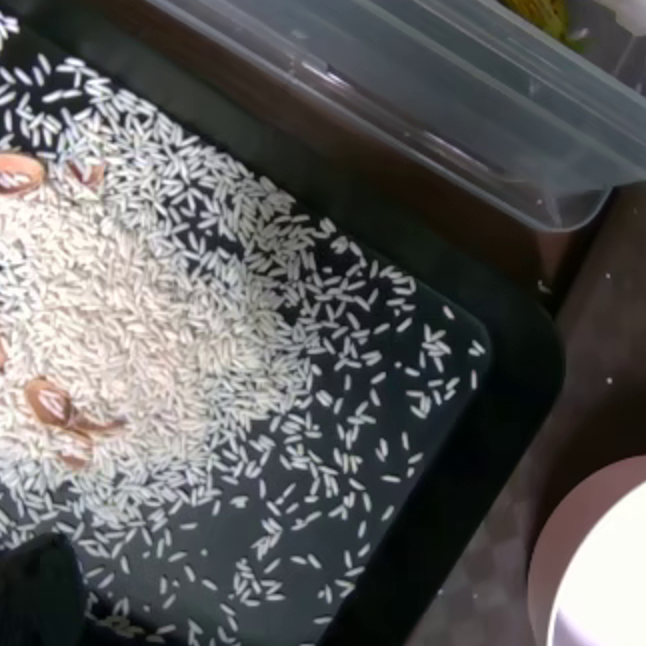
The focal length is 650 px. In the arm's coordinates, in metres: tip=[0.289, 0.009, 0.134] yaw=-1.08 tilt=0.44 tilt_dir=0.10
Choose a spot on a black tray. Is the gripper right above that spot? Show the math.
Black tray: pixel (443, 513)
Spot straight below the gripper: (292, 408)
Error right in the picture: about 0.054 m
Error up in the picture: about -0.038 m
Picture right, in the arm's axes = (cos(yaw), sin(yaw)) = (cos(-1.08), sin(-1.08)) = (0.471, -0.882)
Picture up, in the arm's axes = (-sin(yaw), cos(yaw)) = (0.882, 0.471)
Move = error right * picture right + error up * picture up = 0.054 * (0.471, -0.882) + (-0.038) * (0.882, 0.471) = (-0.008, -0.066) m
Goal = tip + move = (0.289, 0.009) + (-0.008, -0.066) = (0.281, -0.057) m
Length of the move = sqrt((-0.008)^2 + (-0.066)^2) = 0.066 m
Lined up (within 0.02 m)? 0.066 >= 0.02, so no
